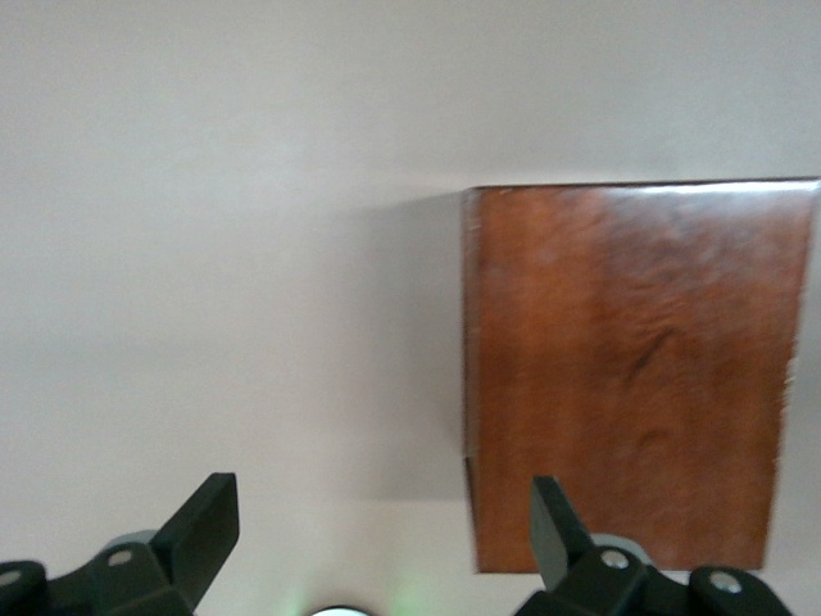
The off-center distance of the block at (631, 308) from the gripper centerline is 183 millimetres right.
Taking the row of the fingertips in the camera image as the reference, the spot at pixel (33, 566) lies below it.
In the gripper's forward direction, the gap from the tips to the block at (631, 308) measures 236 millimetres.
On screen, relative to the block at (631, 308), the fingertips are lower.
